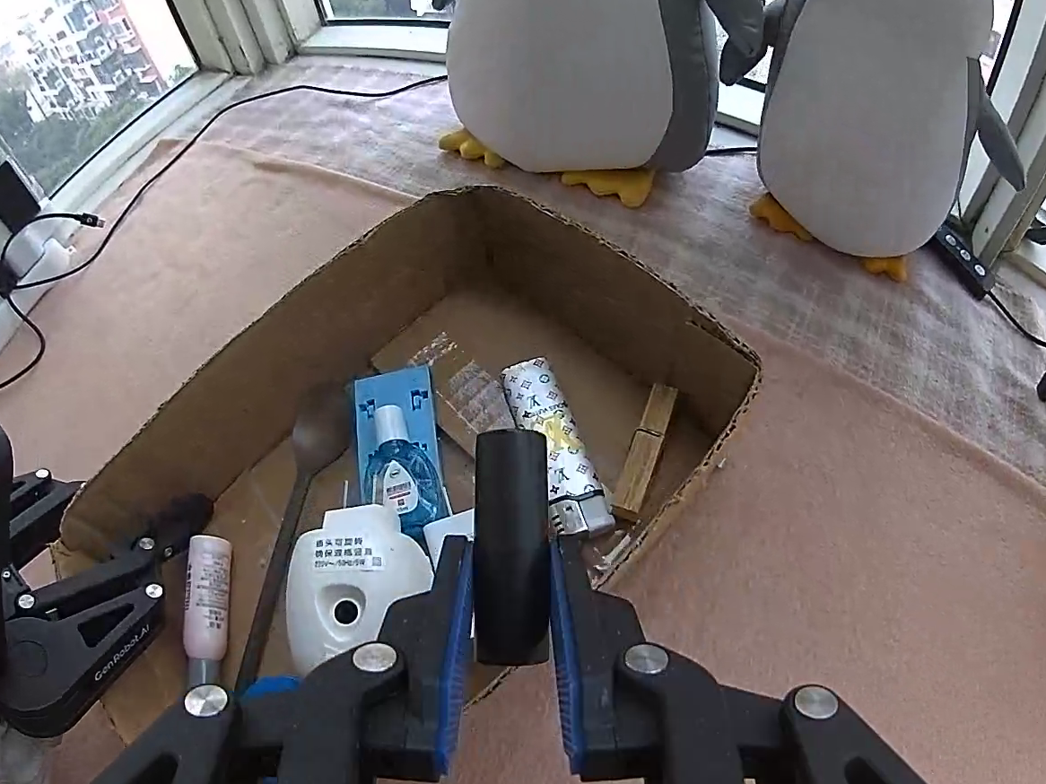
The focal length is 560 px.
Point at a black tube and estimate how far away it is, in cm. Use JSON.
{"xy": [514, 549], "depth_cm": 11.5}
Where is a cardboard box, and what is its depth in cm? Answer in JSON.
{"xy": [484, 265], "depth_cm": 28.8}
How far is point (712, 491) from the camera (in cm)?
22.5
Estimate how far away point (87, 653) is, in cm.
13.5
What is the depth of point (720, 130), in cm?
34.6
